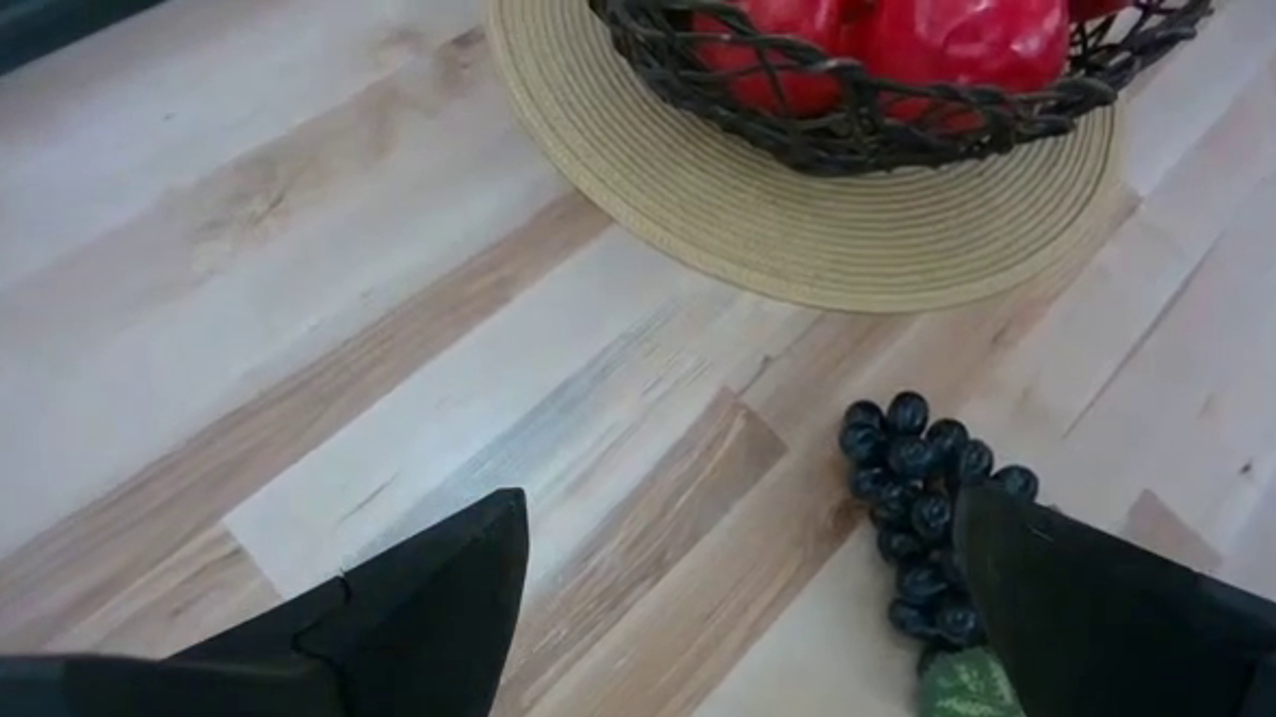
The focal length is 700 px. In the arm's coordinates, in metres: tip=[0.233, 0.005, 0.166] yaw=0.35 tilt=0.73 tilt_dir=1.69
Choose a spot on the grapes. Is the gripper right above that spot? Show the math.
Grapes: at (919, 520)
Where the gripper would land: (616, 607)
Gap right in the image: about 0.113 m
Gap up in the image: about 0.030 m
Image right, in the arm's axes = (cos(yaw), sin(yaw)) = (cos(0.35), sin(0.35)) = (0.939, 0.343)
Image up, in the arm's axes = (-sin(yaw), cos(yaw)) = (-0.343, 0.939)
Move = gap right * image right + gap up * image up = 0.113 * (0.939, 0.343) + 0.030 * (-0.343, 0.939) = (0.096, 0.067) m
Goal = tip + move = (0.233, 0.005) + (0.096, 0.067) = (0.329, 0.072) m
Distance to move = sqrt(0.096^2 + 0.067^2) = 0.117 m
Lined up (within 0.02 m)? 0.117 >= 0.02, so no
